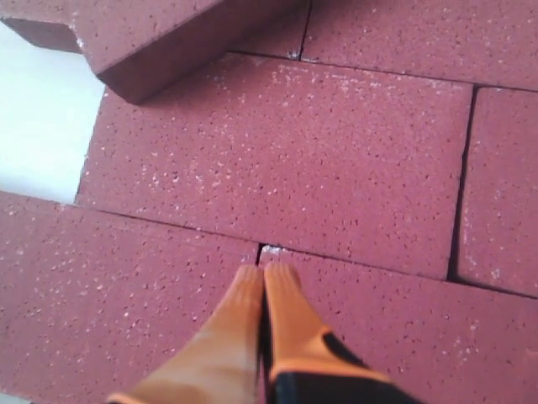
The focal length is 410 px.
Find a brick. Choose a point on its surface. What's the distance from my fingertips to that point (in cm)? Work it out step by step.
Where the fingertips would meet: at (266, 294), depth ≈ 12.0 cm
Brick: at (499, 214), depth ≈ 24.0 cm
Ahead = object depth − fingertip depth = 24.0 − 12.0 = 12.0 cm
Right of the fingertips ≈ 13.3 cm
Down from the fingertips ≈ -1.5 cm
Straight-line distance = √(ahead² + right² + down²) = √(12.0² + 13.3² + (-1.5)²) = 18.0 cm
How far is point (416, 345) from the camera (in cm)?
23.3
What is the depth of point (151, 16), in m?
0.235
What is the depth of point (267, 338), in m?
0.099
